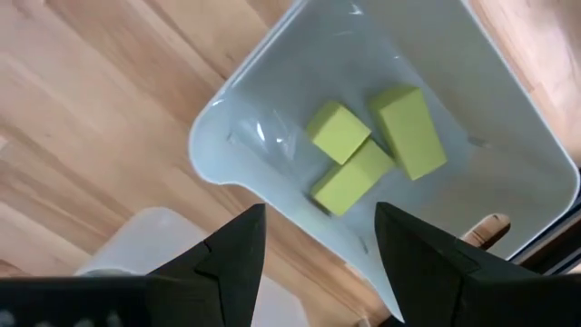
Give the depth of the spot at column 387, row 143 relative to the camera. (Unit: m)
0.223 m
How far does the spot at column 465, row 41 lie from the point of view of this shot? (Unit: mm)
146 mm
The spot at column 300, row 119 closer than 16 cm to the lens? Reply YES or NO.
NO
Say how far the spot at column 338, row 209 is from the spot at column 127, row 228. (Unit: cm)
15.6 cm
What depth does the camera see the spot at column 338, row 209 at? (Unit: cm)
22.8 cm
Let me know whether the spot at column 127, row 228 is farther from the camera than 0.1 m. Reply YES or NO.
YES
